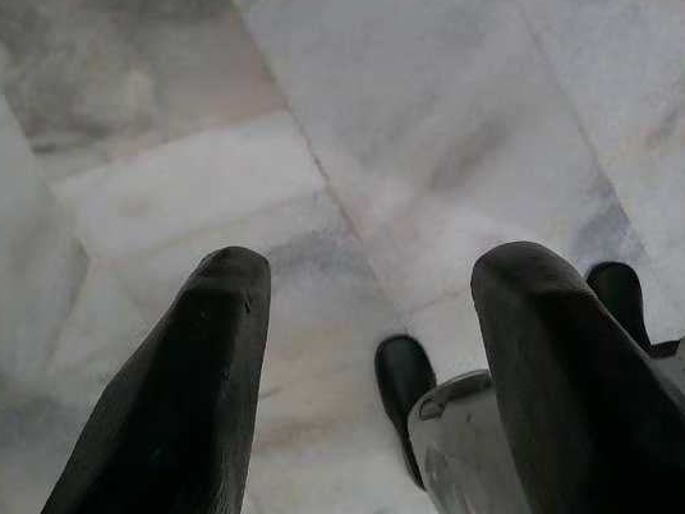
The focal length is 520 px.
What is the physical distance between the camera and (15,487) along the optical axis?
2.246 feet

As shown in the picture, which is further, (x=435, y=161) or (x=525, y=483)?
(x=435, y=161)

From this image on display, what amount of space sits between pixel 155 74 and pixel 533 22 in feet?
1.59

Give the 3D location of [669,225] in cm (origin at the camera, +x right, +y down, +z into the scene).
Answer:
(41.4, -4.0, 66.0)

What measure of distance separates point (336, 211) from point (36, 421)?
477 millimetres

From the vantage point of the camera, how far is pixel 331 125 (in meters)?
0.65

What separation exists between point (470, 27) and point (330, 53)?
18.0 centimetres

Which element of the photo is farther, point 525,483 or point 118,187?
point 118,187

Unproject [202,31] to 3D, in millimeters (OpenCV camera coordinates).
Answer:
(-178, -286, 648)

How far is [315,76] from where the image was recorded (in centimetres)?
64.8

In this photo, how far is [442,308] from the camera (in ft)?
2.14

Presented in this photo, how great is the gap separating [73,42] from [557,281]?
0.75 metres

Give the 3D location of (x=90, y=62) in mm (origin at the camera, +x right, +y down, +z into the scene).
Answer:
(-325, -251, 657)

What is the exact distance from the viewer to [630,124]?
0.66 m

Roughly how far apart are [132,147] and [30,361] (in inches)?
12.15

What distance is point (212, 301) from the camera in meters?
0.07

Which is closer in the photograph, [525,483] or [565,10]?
[525,483]

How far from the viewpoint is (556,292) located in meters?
0.08

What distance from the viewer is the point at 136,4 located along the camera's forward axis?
0.65m

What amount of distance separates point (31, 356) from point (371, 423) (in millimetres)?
448

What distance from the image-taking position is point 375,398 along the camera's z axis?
656 millimetres
